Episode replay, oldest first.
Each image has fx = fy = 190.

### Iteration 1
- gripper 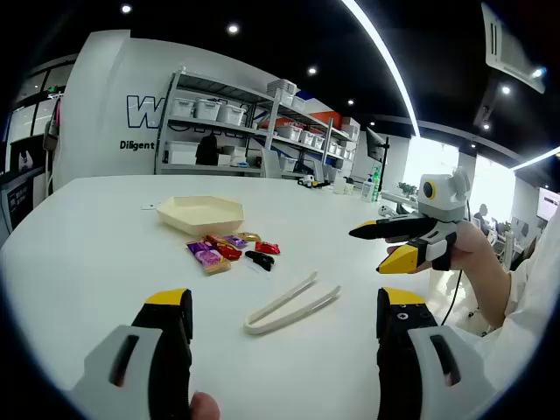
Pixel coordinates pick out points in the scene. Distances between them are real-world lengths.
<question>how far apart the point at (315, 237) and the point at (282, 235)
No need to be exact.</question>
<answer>~3 inches</answer>
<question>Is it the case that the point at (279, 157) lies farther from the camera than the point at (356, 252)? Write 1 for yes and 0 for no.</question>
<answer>1</answer>
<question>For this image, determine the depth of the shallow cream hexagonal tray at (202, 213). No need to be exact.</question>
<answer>Close to 17 inches.</answer>

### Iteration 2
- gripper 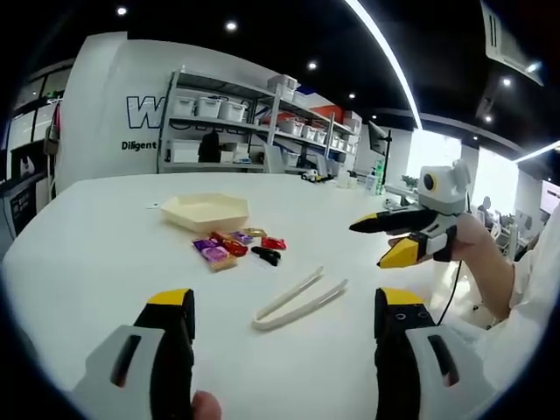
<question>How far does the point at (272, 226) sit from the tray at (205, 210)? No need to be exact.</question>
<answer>Best guess: 7 inches.</answer>
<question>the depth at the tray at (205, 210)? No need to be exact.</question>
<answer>About 17 inches from the camera.</answer>
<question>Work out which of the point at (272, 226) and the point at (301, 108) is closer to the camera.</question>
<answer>It looks like the point at (272, 226) is nearer.</answer>
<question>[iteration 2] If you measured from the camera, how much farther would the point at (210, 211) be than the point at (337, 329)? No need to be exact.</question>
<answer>It's 10 inches deeper.</answer>

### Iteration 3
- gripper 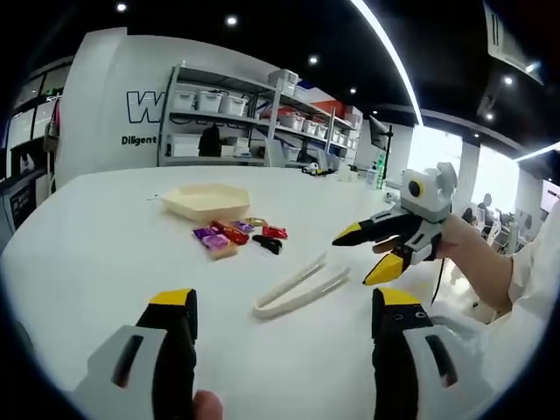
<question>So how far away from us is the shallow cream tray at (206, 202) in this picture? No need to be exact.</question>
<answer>Approximately 16 inches.</answer>
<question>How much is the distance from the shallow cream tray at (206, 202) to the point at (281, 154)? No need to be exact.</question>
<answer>Roughly 70 inches.</answer>

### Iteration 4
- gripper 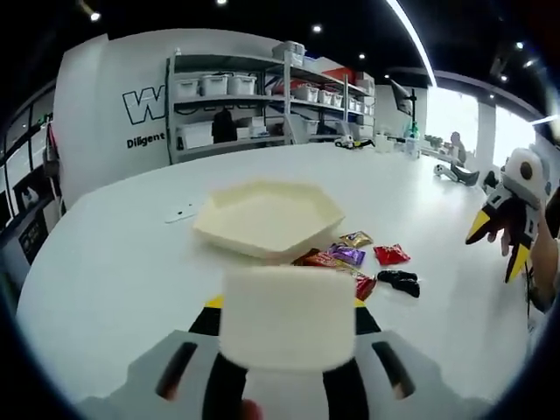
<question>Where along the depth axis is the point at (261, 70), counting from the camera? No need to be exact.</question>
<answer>Estimated at 87 inches.</answer>

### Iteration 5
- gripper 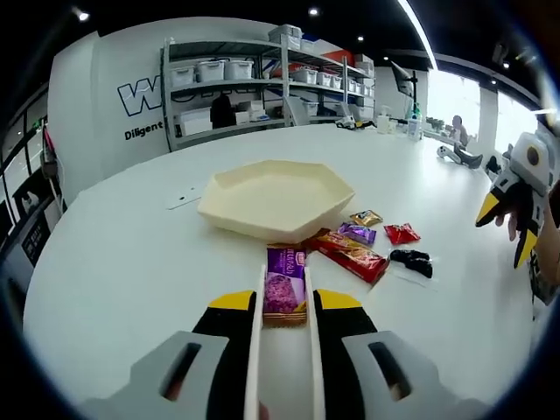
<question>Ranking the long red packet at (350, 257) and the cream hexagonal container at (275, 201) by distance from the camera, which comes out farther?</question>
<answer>The cream hexagonal container is farther.</answer>
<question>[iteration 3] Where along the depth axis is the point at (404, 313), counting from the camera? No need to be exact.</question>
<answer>About 3 inches.</answer>
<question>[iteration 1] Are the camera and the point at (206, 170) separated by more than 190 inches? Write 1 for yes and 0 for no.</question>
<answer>0</answer>
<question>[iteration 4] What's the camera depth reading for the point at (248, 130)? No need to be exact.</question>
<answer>88 inches or so.</answer>
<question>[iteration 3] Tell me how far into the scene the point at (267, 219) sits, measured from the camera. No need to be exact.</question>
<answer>Approximately 15 inches.</answer>
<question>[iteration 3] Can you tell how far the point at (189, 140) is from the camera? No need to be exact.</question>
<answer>Estimated at 75 inches.</answer>
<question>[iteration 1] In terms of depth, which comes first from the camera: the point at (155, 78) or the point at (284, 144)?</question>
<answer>The point at (155, 78) is closer to the camera.</answer>
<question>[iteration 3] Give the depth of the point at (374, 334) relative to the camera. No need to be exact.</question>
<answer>It's about 3 inches away.</answer>
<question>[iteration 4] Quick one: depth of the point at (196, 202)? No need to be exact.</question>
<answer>That's 14 inches.</answer>
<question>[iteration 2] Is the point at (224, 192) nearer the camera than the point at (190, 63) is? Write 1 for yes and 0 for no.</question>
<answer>1</answer>
